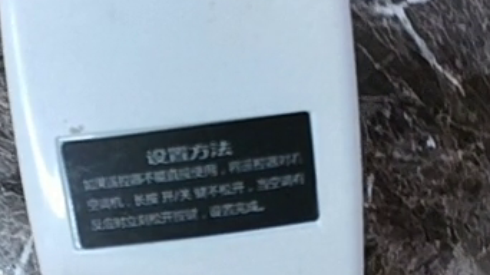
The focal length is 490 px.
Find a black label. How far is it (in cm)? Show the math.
Pixel: (237, 176)
Opposite edges: (71, 196), (313, 167)
Size in the image = sqrt((313 - 71)**2 + (196 - 167)**2) = 244 px
Actual size ~ 3.6 cm
Depth = focal length * actual size / size in the image = 490 * 3.6 / 244 = 7.2 cm
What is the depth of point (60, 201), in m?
0.070
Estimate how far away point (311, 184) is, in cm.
7.0
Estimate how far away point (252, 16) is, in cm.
6.7
